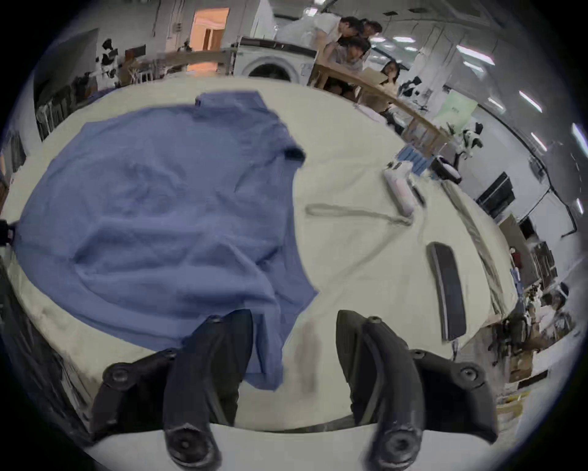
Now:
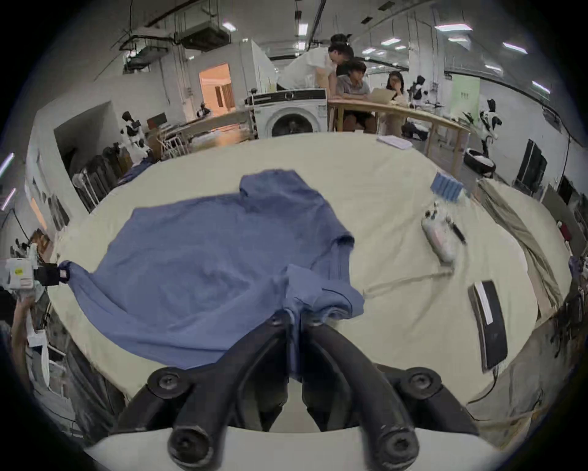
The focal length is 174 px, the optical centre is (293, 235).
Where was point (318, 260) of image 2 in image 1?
[260, 166]
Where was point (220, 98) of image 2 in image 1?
[207, 41]
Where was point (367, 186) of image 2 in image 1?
[331, 129]
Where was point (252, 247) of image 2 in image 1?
[189, 147]
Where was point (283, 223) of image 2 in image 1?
[231, 132]
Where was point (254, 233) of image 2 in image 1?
[195, 136]
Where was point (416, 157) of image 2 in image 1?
[388, 131]
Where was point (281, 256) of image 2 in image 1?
[218, 157]
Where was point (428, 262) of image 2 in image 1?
[385, 204]
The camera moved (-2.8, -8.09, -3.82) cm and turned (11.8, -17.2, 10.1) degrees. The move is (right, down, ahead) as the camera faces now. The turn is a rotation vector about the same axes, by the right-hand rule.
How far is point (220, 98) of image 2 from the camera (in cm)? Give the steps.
In image 1: (207, 41)
Lens distortion: too large to triangulate
Depth by eye ≈ 453.8 cm
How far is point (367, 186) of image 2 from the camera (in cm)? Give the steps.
In image 1: (331, 129)
Lens distortion: too large to triangulate
Depth by eye ≈ 42.8 cm
